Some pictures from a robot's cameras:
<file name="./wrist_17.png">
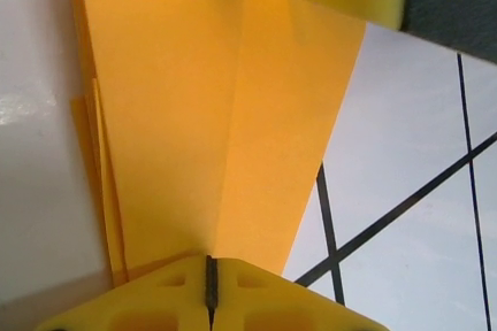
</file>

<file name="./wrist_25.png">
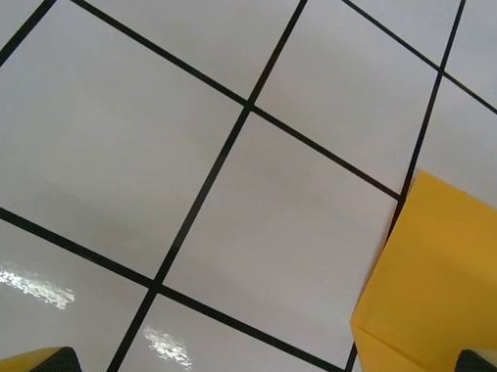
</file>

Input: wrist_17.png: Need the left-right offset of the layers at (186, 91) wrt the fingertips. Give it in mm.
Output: left: 5 mm
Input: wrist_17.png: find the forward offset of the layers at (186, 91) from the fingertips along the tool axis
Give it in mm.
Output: 14 mm
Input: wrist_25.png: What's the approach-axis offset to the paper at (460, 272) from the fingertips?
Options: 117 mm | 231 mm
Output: 117 mm
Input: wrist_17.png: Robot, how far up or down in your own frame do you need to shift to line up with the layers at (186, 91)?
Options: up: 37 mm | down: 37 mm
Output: up: 37 mm
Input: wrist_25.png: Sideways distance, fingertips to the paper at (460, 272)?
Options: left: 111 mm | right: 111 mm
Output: right: 111 mm
